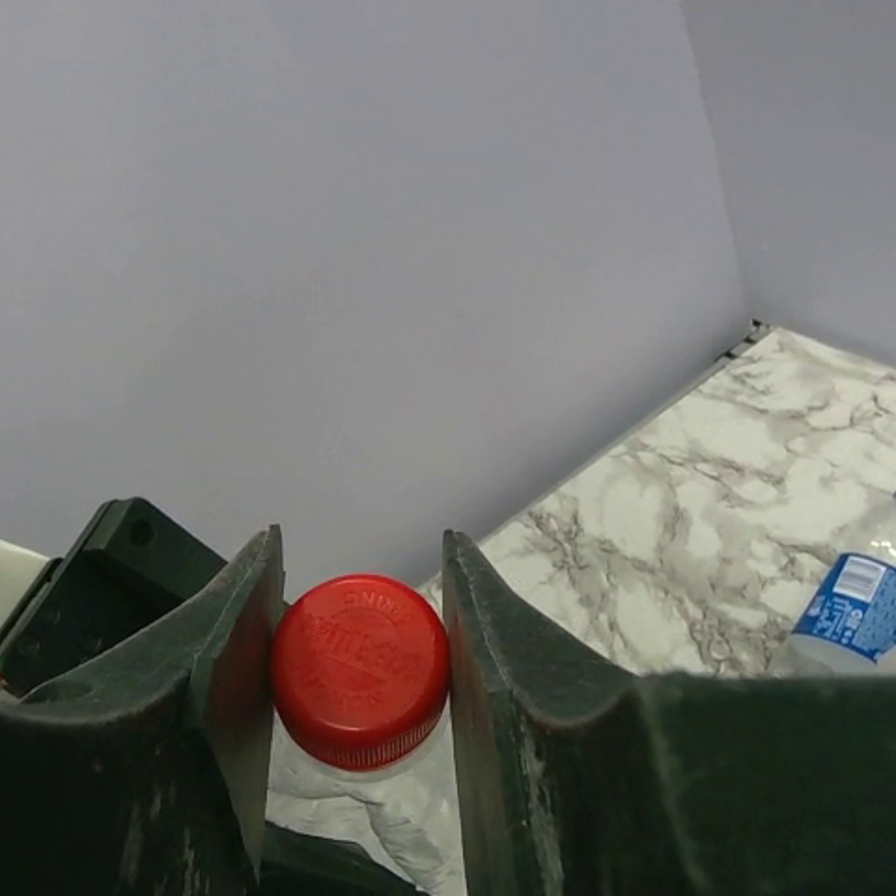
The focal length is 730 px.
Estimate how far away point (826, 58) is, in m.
0.580
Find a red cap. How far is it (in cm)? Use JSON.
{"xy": [359, 661], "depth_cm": 11.8}
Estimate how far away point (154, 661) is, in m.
0.084
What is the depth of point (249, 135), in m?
0.564
